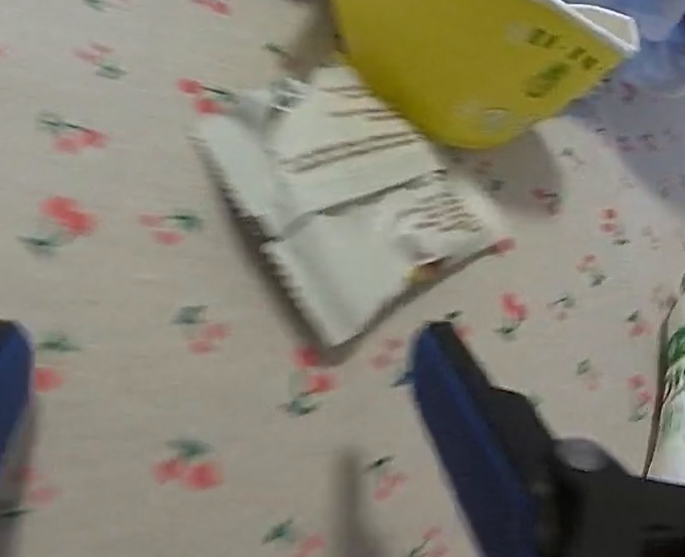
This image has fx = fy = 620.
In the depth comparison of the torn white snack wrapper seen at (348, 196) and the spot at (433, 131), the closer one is the torn white snack wrapper seen at (348, 196).
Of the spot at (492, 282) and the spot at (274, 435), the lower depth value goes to the spot at (274, 435).
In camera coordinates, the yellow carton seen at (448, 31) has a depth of 7.2 in.
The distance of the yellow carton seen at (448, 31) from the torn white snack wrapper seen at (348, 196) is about 2.5 in.
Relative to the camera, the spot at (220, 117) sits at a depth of 7.1 in.
